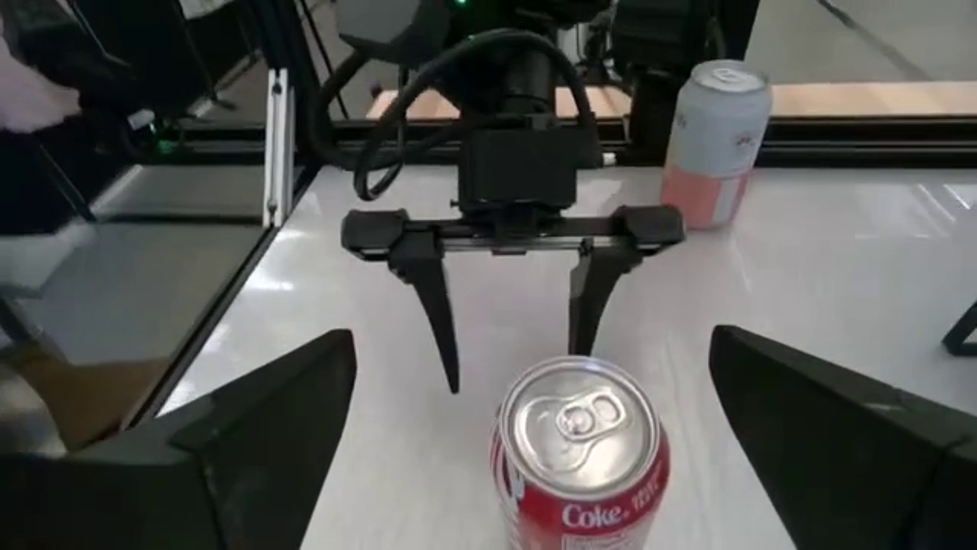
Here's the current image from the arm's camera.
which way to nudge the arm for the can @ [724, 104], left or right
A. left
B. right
B
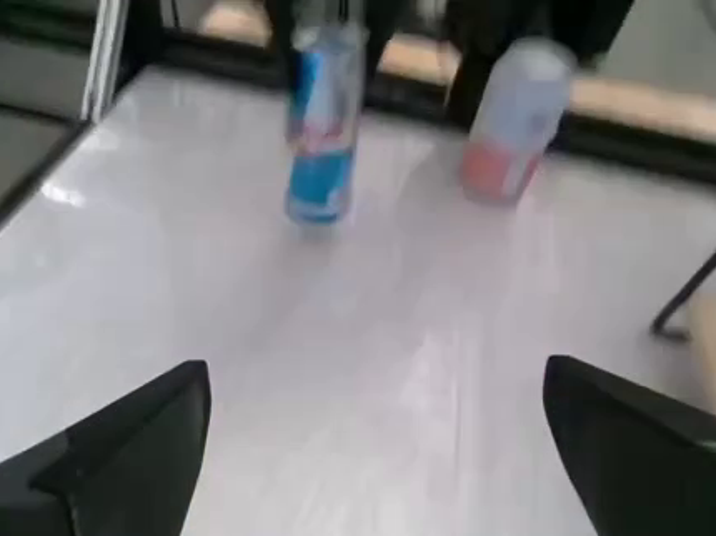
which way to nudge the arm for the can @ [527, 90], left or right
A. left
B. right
B
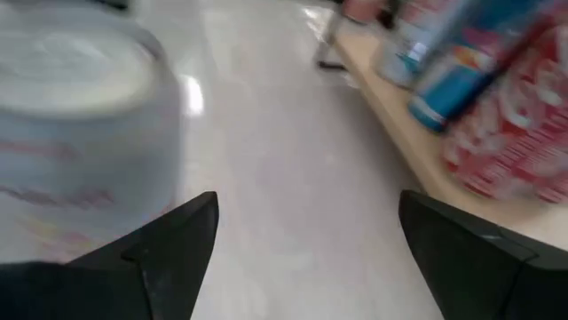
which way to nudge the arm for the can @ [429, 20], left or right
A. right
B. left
A
